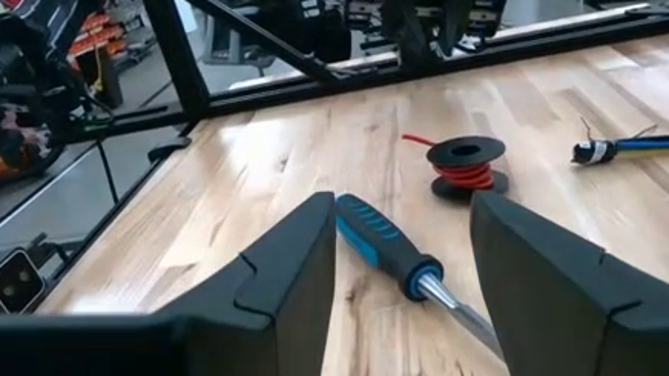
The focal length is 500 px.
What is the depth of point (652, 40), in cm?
68.0
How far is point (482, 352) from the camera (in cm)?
28.5
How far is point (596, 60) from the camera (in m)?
0.661
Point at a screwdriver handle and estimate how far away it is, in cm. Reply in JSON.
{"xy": [375, 237], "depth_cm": 35.8}
